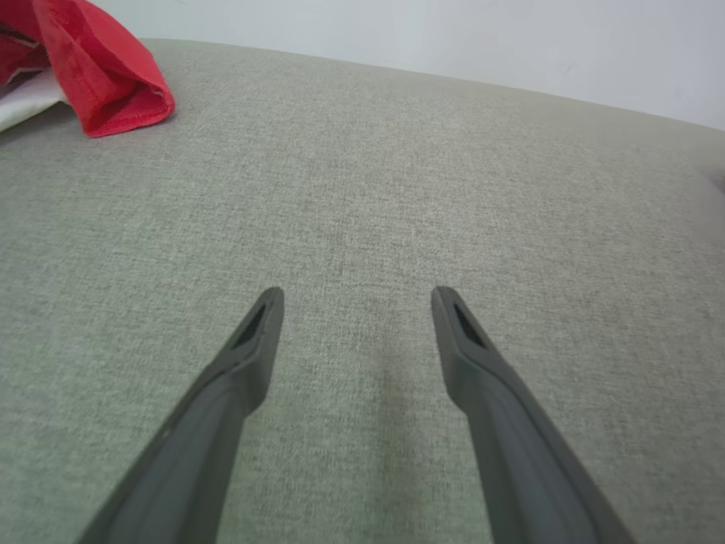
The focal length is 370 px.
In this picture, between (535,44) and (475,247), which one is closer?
(475,247)

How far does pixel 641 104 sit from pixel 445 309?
2.206 feet

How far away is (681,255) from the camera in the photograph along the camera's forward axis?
20.1cm

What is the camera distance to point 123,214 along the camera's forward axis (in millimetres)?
166

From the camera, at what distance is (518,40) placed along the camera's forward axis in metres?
0.531

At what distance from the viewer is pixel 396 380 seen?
13.4cm

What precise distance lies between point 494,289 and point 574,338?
3.8 centimetres

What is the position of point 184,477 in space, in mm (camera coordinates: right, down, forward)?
(-30, 34, 58)

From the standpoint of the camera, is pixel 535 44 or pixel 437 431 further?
pixel 535 44

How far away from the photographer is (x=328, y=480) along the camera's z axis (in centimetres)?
11.4

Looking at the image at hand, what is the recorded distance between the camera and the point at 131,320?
135 millimetres

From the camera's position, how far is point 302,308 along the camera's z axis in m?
0.148

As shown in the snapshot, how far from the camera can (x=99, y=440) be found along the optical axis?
0.111 m

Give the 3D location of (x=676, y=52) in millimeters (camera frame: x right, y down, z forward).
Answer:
(445, -313, 525)

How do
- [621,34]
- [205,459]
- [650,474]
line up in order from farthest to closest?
[621,34] > [650,474] > [205,459]

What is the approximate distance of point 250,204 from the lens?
0.592 ft

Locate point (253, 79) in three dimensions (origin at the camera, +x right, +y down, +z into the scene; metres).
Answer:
(-0.084, -0.147, 0.284)

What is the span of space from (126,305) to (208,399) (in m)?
0.092

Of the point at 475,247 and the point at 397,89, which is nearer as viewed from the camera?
the point at 475,247

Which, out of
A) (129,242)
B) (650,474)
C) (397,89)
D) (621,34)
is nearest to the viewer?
(650,474)

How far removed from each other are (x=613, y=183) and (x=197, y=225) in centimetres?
25.0

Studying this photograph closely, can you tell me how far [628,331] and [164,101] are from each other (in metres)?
0.274

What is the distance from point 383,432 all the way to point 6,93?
0.273 meters
